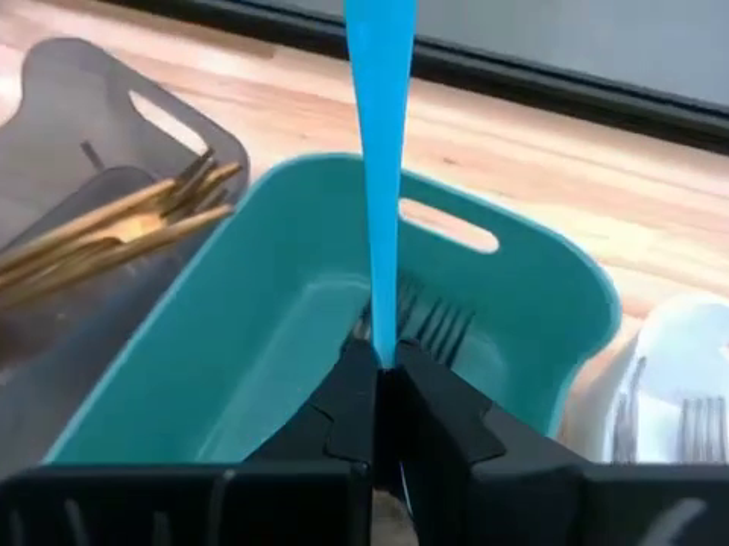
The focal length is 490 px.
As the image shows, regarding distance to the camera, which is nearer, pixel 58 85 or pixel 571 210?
pixel 58 85

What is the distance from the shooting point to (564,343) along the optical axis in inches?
7.77

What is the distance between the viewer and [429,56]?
0.33m

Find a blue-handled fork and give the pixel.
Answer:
(377, 169)

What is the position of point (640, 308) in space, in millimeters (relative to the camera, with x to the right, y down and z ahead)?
(146, 19, 266)

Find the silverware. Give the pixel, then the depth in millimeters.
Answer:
(688, 425), 229 millimeters

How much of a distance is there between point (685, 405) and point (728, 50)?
0.27 m

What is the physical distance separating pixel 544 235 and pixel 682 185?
0.579ft

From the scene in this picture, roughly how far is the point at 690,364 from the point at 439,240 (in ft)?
0.37

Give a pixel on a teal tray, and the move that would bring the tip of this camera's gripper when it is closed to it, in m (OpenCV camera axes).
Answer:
(529, 281), offset (0.061, -0.016, 0.094)

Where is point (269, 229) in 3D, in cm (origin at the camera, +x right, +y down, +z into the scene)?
(-4.1, -1.9, 21.2)

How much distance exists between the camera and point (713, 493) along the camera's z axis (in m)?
0.04

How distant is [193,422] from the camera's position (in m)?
0.21

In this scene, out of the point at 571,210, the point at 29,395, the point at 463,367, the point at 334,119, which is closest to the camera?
the point at 29,395

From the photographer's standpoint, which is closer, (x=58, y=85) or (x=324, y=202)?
(x=324, y=202)

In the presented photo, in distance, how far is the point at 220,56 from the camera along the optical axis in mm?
351

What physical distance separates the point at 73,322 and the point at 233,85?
189 mm

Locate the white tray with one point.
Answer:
(711, 396)

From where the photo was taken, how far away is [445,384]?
84 mm

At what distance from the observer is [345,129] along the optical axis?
32.2cm

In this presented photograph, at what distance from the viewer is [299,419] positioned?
7.0 centimetres
